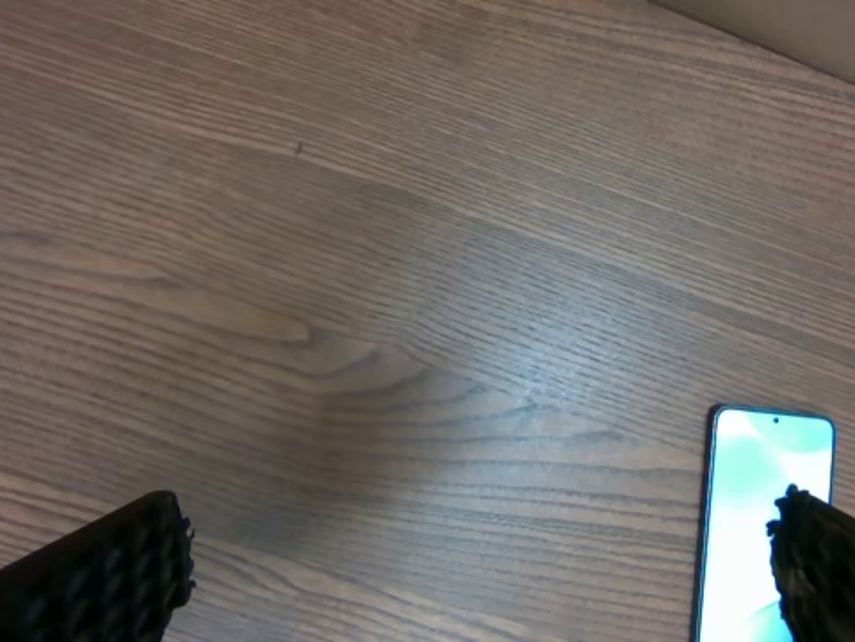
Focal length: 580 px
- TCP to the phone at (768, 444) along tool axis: 0.20m
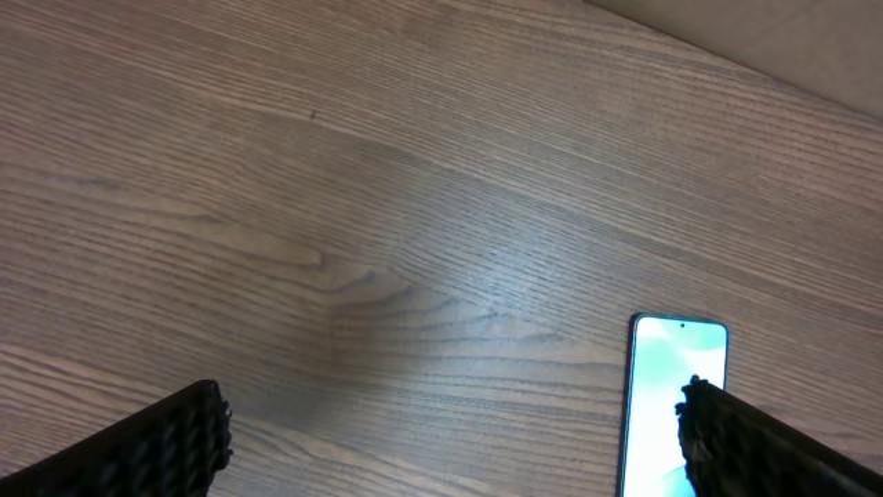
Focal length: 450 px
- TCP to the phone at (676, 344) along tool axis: 0.20m
